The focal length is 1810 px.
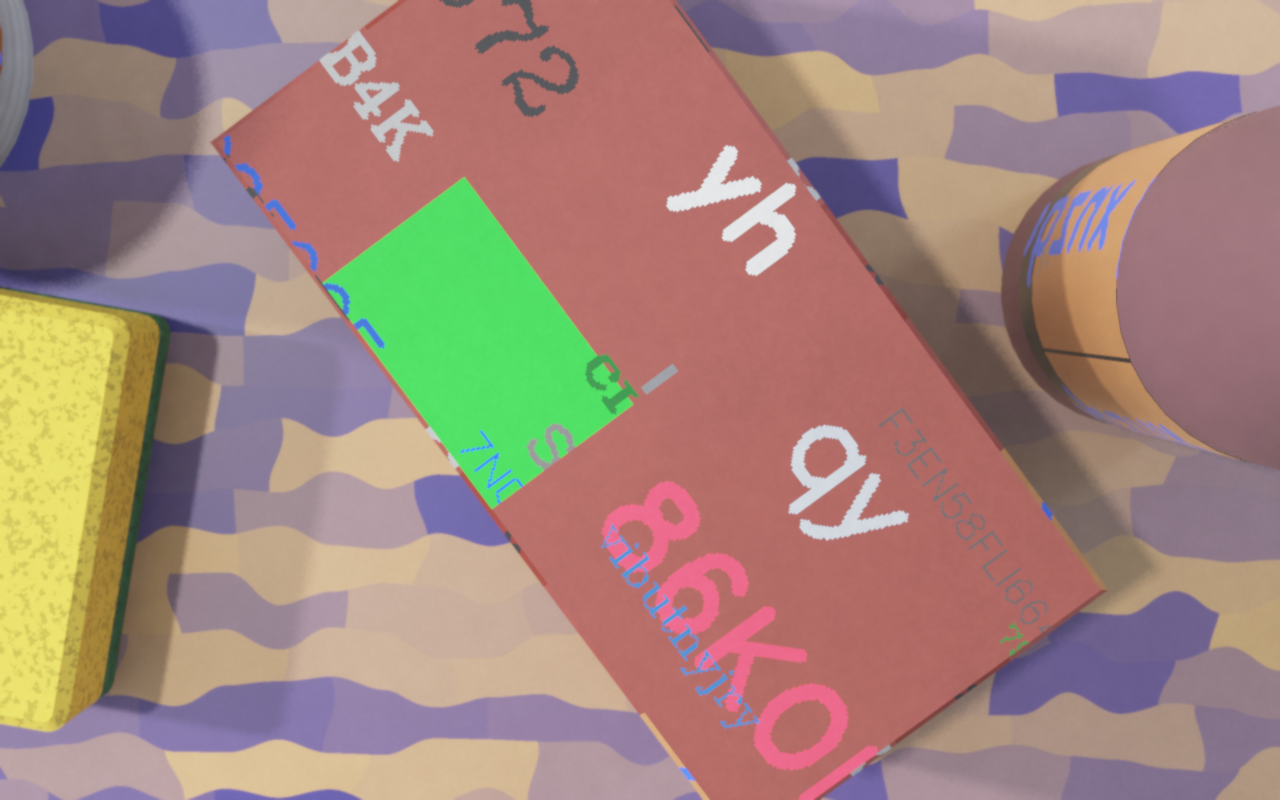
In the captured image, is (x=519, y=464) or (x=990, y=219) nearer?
(x=519, y=464)

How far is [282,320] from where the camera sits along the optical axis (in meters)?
0.308

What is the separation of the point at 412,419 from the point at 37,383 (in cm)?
6.2

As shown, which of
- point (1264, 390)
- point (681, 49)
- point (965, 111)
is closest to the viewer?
point (1264, 390)

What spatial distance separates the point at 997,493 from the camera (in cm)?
23.5

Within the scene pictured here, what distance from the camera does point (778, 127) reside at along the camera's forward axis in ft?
1.005

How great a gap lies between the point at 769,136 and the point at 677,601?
61 millimetres

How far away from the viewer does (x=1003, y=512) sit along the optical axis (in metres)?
0.235

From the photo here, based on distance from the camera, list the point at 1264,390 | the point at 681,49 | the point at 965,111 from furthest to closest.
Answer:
the point at 965,111 → the point at 681,49 → the point at 1264,390

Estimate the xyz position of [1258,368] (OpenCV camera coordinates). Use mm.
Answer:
(70, -4, 206)

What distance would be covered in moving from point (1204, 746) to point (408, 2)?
0.613 ft

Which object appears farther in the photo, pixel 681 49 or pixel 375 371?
pixel 375 371

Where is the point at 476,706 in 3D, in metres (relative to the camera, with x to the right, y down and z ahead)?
(-0.028, 0.053, 0.312)

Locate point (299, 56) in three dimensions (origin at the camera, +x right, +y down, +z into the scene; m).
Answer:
(-0.057, -0.058, 0.305)

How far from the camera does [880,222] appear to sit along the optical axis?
0.307 metres

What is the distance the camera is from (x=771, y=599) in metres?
0.236

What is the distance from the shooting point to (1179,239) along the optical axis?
216 mm

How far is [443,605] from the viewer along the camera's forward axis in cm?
31.1

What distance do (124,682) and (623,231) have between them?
0.136 metres

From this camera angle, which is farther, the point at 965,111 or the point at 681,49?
the point at 965,111

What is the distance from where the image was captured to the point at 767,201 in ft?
0.763

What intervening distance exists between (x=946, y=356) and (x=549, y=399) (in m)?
0.098
